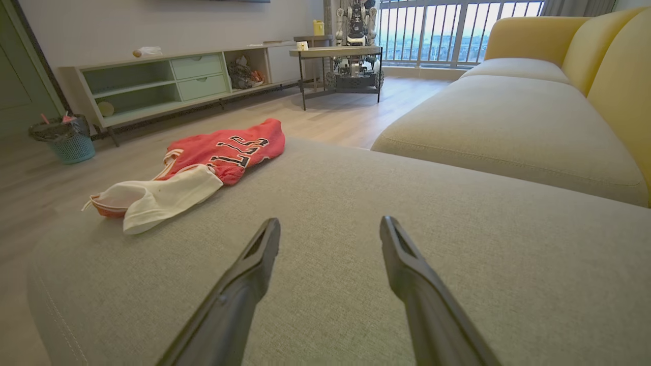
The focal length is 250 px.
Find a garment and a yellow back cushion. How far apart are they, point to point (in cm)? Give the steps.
Garment: pixel (148, 204), depth ≈ 29.8 cm
Yellow back cushion: pixel (595, 34), depth ≈ 119.2 cm
Gap across the image ≈ 182.4 cm
Depth gap = 119.2 - 29.8 = 89.4 cm
Straight-line distance = sqrt(gap across the image^2 + depth gap^2) = sqrt(182.4^2 + 89.4^2) = 203.1 cm
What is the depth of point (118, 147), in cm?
169.5
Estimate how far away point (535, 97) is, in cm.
84.9
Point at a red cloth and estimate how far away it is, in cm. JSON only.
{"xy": [231, 149], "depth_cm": 40.1}
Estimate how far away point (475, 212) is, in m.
0.281
